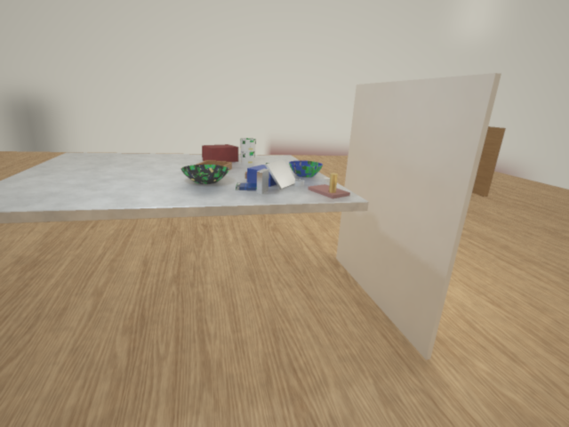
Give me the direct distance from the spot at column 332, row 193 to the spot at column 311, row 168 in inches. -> 9.0 inches.
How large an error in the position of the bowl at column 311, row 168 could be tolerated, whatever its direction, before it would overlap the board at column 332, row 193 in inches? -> 4.7 inches.
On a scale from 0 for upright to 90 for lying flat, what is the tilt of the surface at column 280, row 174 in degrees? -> 41 deg.
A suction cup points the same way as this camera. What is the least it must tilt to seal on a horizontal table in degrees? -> 71 deg.
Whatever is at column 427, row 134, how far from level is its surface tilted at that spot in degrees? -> 90 deg.
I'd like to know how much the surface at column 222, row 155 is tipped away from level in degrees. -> 90 deg.
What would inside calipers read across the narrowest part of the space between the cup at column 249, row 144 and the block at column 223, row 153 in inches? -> 0.5 inches.
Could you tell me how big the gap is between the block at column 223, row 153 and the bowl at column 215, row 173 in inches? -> 9.2 inches.
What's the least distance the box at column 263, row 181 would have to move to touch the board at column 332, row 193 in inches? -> 5.2 inches.
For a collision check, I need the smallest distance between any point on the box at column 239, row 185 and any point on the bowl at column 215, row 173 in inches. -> 1.9 inches.
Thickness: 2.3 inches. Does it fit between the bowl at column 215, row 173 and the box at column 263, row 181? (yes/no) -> Yes.
